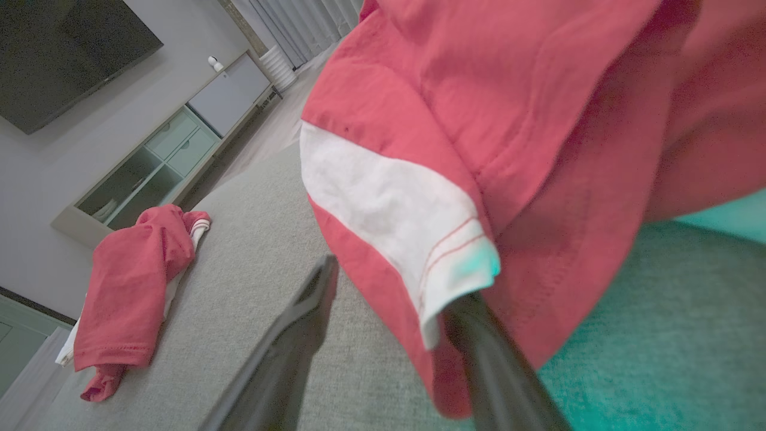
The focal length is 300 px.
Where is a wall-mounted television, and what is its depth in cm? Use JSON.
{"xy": [73, 41], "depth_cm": 172.5}
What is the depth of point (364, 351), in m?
0.124
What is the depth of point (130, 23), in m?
2.039
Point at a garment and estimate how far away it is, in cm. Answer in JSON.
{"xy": [522, 123], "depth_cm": 8.7}
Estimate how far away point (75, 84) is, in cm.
171.3
